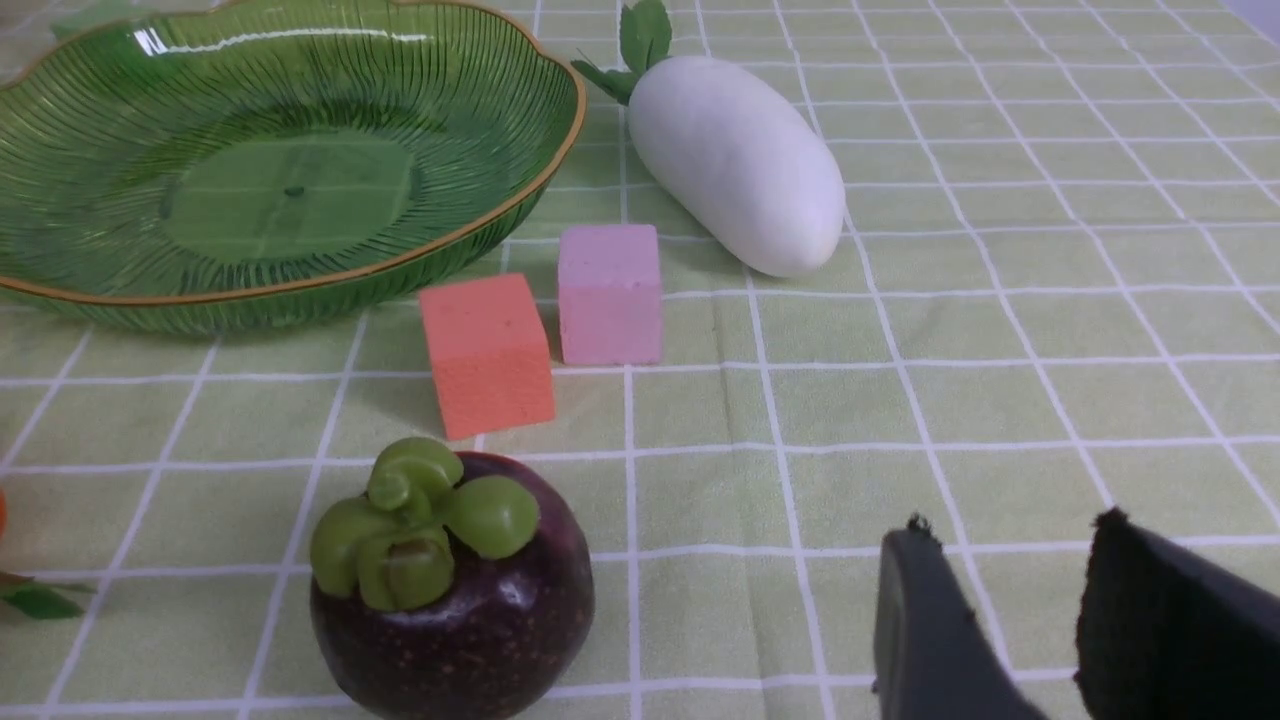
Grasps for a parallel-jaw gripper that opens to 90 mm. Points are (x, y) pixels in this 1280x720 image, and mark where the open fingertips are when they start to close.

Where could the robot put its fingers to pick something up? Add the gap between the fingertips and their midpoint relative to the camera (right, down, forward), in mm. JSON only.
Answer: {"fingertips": [[678, 238], [876, 207]], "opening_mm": 79, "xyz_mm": [45, -58, 338]}

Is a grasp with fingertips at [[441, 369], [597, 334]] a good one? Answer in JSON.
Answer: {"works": false, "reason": "finger_hits_object"}

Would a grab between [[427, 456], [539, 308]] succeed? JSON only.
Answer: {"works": true}

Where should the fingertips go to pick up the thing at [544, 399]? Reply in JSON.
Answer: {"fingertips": [[413, 420], [572, 365]]}

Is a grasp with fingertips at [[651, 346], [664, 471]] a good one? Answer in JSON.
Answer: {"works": false, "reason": "finger_hits_object"}

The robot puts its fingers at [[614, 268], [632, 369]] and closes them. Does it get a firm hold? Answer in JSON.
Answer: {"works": true}

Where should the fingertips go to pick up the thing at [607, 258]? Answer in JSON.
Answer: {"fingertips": [[529, 300], [698, 332]]}

